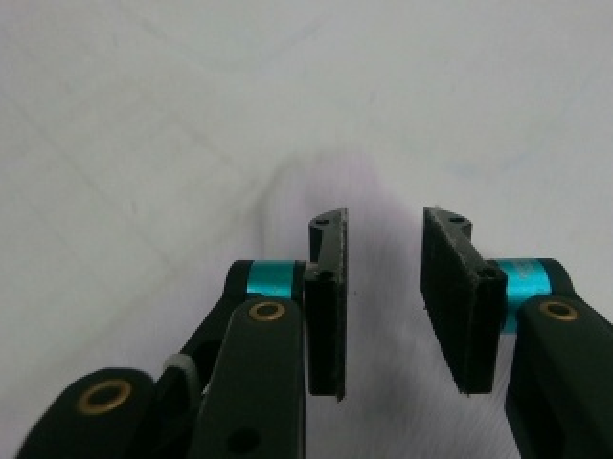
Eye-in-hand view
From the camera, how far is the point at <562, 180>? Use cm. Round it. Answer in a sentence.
The camera sees the point at <562, 180> at a depth of 17 cm.
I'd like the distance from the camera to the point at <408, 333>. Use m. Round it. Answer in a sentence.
The distance from the camera to the point at <408, 333> is 0.15 m.
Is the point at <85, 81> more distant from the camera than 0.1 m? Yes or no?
yes
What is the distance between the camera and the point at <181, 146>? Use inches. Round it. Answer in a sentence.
In camera coordinates, the point at <181, 146> has a depth of 8 in.
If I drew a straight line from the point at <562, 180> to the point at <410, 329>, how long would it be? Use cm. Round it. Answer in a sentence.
The straight-line distance between the point at <562, 180> and the point at <410, 329> is 9 cm.
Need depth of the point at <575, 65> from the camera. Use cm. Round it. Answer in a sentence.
The point at <575, 65> appears at a camera distance of 20 cm.
